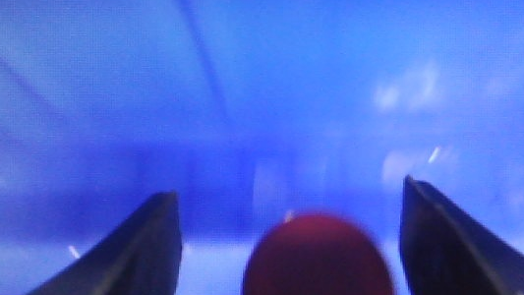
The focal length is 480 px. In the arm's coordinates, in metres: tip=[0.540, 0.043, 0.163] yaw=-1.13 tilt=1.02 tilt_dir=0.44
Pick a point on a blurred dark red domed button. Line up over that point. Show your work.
Blurred dark red domed button: at (320, 276)
Where the gripper would land: (292, 244)
Gap right in the picture ≈ 0.006 m
Gap up in the picture ≈ -0.007 m
Picture right, in the arm's axes = (cos(yaw), sin(yaw)) = (cos(-1.13), sin(-1.13)) = (0.427, -0.904)
Picture up, in the arm's axes = (-sin(yaw), cos(yaw)) = (0.904, 0.427)
Move = gap right × picture right + gap up × picture up = 0.006 × (0.427, -0.904) + (-0.007) × (0.904, 0.427) = (-0.004, -0.008) m
Target = tip + move = (0.540, 0.043) + (-0.004, -0.008) = (0.536, 0.035) m
Distance to move = √((-0.004)² + (-0.008)²) = 0.009 m
Already lined up (within 0.02 m)? 0.009 < 0.02, so yes
